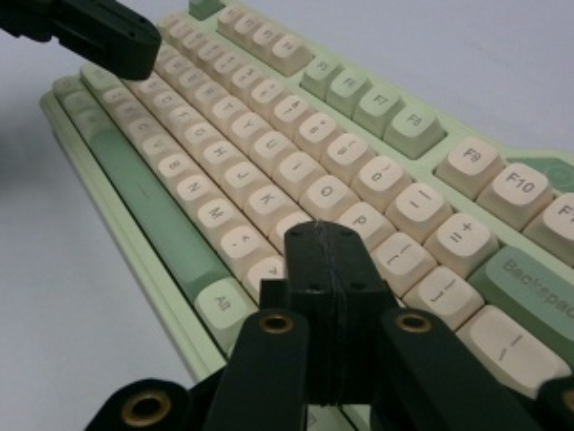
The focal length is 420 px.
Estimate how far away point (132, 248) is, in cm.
17.2
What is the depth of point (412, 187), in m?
0.15
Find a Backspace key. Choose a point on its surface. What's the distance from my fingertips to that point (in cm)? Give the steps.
Where the fingertips would meet: at (314, 252), depth ≈ 11.2 cm
Backspace key: at (546, 302), depth ≈ 11.7 cm
Forward = object depth − fingertip depth = 11.7 − 11.2 = 0.5 cm
Right of the fingertips ≈ 6.6 cm
Down from the fingertips ≈ 1.4 cm
Straight-line distance = √(forward² + right² + down²) = √(0.5² + 6.6² + 1.4²) = 6.8 cm
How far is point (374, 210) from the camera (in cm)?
15.0
